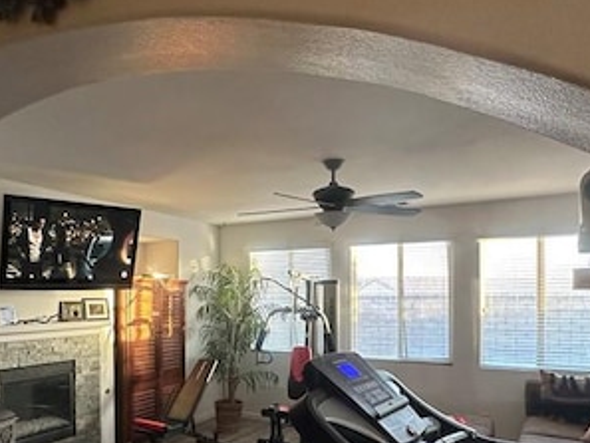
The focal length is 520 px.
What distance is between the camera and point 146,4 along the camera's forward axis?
3.84 ft

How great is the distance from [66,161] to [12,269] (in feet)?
3.26

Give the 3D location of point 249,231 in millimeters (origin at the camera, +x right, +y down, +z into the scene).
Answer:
(-641, 179, 6896)

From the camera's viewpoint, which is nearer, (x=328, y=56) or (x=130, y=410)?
(x=328, y=56)

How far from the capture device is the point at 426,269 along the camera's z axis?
19.8 feet

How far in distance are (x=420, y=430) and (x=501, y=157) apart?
8.75 ft

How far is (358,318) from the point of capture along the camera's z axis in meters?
6.23

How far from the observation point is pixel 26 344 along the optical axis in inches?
160

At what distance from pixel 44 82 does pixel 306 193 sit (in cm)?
360

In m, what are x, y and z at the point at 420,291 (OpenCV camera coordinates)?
(1.37, 0.84, 6.03)

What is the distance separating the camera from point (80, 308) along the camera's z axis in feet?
15.1

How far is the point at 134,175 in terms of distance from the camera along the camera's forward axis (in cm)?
411

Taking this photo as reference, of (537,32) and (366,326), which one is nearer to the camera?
(537,32)

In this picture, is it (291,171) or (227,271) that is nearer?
(291,171)

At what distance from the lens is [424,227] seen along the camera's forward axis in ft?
19.8

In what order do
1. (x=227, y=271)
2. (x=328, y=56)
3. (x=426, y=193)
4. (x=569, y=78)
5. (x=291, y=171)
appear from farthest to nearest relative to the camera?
(x=227, y=271)
(x=426, y=193)
(x=291, y=171)
(x=328, y=56)
(x=569, y=78)

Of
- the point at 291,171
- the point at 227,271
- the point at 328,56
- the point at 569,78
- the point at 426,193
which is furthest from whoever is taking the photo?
the point at 227,271

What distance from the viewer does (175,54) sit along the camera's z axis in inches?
54.6

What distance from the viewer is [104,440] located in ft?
15.1

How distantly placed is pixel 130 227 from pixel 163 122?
206cm

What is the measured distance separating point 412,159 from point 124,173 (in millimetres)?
2159

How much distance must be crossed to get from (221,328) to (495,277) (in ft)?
10.0

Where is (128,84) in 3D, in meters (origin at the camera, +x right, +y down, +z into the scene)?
(-0.78, -0.61, 2.45)
